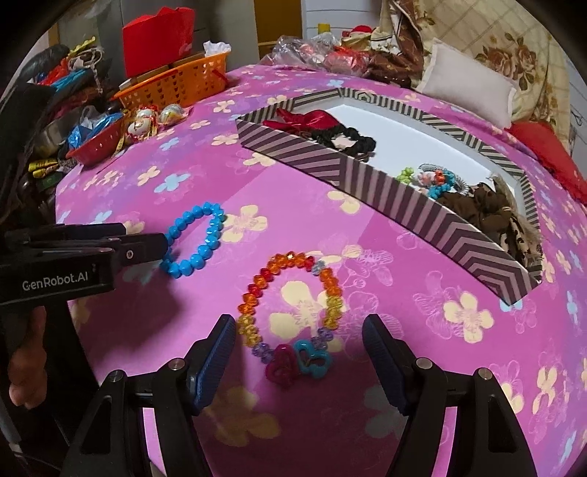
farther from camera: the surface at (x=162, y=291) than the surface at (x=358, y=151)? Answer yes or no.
No

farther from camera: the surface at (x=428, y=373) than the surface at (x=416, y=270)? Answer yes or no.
No

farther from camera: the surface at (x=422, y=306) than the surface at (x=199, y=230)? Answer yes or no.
No

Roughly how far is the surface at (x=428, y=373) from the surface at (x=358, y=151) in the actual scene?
8.0 inches

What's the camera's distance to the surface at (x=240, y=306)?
5.0 inches

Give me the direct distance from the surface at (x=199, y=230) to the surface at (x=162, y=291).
2.2 inches

